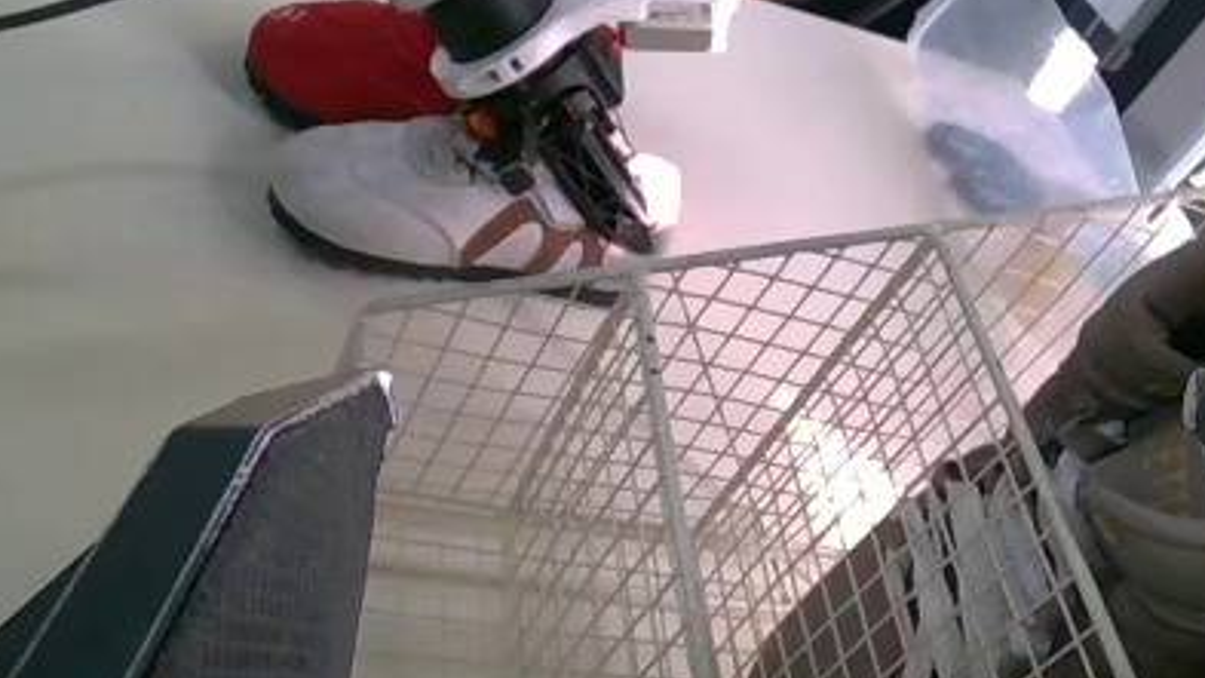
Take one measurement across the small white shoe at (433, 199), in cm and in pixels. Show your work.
True span ~ 10.9 cm
Opposite edges: (271, 199), (568, 199)
Apparent span = 568 - 271 = 297 px
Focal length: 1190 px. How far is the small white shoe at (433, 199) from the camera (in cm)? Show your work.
Distance from the camera = focal length * true span / apparent span = 1190 * 10.9 / 297 = 43.7 cm
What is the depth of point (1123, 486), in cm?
24.7
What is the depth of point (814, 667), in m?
0.329
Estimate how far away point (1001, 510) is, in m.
0.280
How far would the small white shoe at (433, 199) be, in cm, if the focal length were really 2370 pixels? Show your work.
Distance from the camera = focal length * true span / apparent span = 2370 * 10.9 / 297 = 87.0 cm
